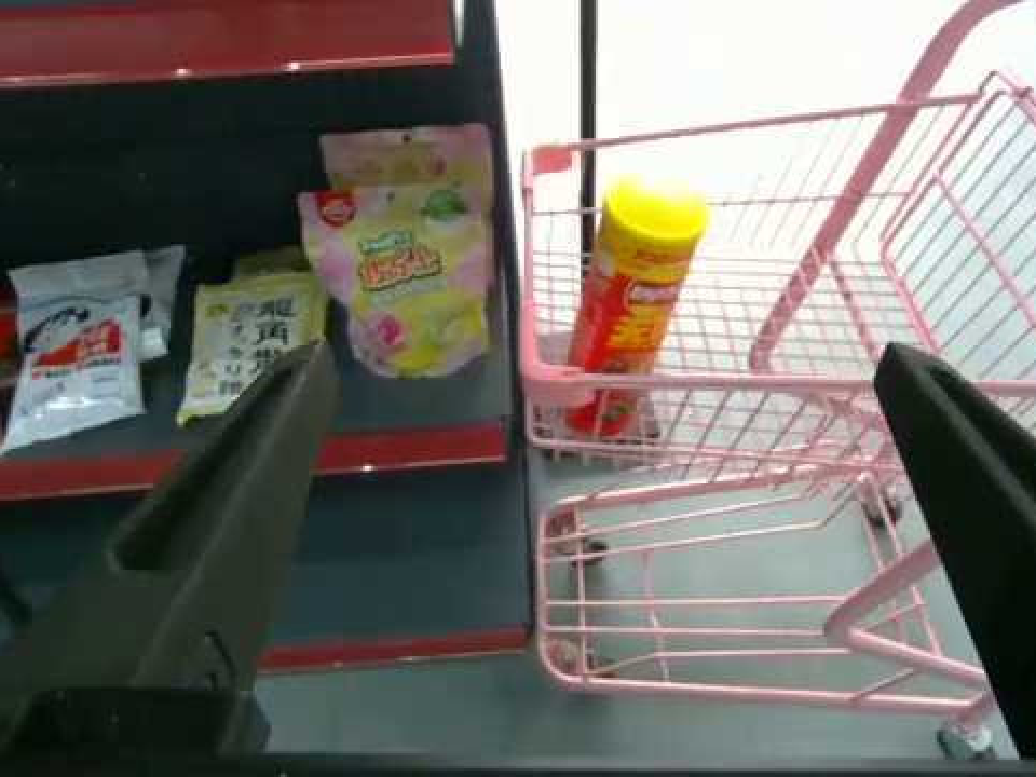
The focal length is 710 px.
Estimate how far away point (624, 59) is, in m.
2.351
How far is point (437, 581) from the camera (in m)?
1.020
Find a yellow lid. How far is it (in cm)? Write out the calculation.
Location: (659, 208)
Endpoints: (604, 204), (707, 219)
Apparent size = sqrt((707 - 604)^2 + (219 - 204)^2) = 104 px
Real size: about 6.5 cm
Depth = focal length * real size / apparent size = 710 * 6.5 / 104 = 44.4 cm
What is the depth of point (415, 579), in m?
1.023
